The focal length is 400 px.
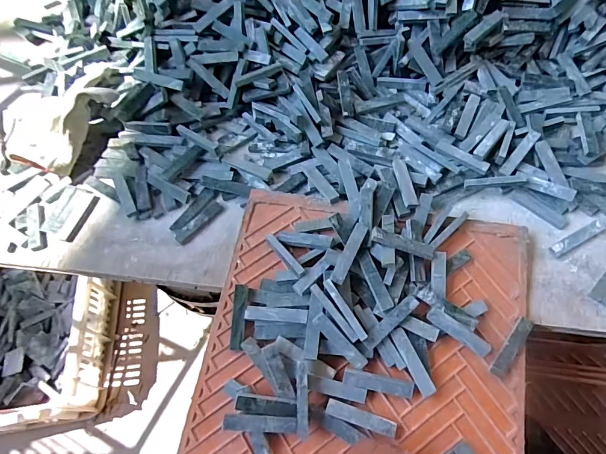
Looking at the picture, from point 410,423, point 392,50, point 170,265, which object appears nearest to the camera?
point 410,423

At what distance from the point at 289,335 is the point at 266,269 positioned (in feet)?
0.26

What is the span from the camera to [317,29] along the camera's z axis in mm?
498

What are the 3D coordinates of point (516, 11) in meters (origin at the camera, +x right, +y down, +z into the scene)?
(0.261, -0.263, 0.467)

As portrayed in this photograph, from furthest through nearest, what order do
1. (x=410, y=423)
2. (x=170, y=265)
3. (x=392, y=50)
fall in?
(x=392, y=50)
(x=170, y=265)
(x=410, y=423)

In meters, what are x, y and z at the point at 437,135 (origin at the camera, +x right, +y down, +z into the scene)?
(0.160, -0.108, 0.460)

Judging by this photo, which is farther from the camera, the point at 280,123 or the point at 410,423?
the point at 280,123

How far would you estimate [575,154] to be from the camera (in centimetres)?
42.3

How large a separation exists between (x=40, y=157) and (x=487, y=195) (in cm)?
49.3

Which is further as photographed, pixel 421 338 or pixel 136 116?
pixel 136 116

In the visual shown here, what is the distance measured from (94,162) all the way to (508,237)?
0.48m

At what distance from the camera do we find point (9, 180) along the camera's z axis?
50.2 cm

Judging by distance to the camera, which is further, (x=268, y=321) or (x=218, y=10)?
(x=218, y=10)

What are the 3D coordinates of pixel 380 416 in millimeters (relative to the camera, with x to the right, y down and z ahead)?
(72, 171, 358)

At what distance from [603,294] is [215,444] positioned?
395 mm

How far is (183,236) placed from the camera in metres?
0.46

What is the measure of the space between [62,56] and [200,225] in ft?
1.01

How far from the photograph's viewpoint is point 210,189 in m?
0.48

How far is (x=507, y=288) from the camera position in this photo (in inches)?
15.00

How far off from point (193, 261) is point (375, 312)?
0.20 m

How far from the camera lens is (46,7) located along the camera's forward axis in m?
0.65

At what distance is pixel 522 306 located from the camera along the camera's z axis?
37.2cm

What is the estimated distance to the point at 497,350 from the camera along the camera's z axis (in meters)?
0.36
